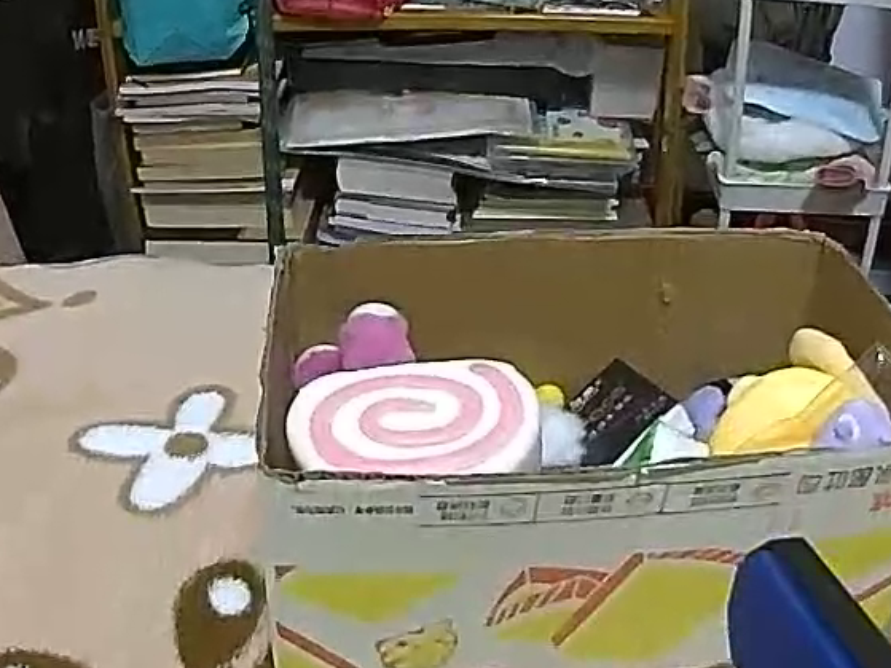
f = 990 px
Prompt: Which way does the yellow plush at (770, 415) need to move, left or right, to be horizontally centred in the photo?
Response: left

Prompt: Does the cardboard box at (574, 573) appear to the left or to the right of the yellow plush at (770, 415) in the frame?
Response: left

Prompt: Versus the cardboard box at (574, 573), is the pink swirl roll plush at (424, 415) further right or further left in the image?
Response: left

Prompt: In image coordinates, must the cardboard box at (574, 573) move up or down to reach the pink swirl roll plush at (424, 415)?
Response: up

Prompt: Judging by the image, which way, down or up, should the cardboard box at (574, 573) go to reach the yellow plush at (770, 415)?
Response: up

